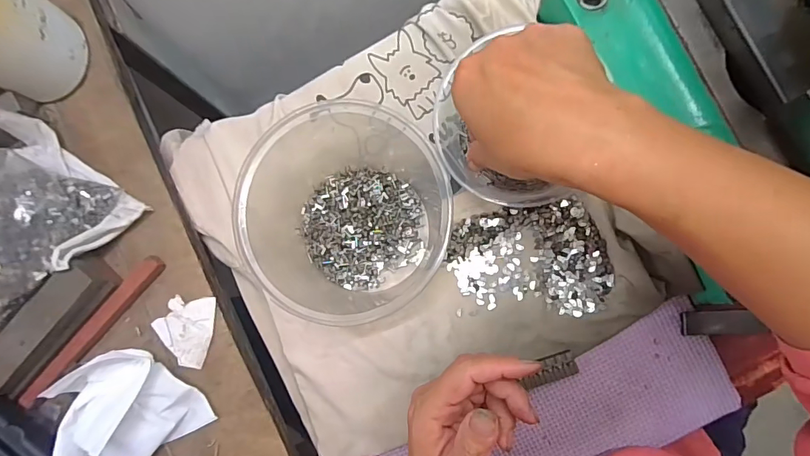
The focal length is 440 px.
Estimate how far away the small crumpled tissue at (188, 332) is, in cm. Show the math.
Edges: (180, 296), (180, 366)
Actual size ≈ 5.3 cm
Apparent size = 366 − 296 = 70 px
Depth = focal length × actual size / apparent size = 440 × 5.3 / 70 = 33.3 cm
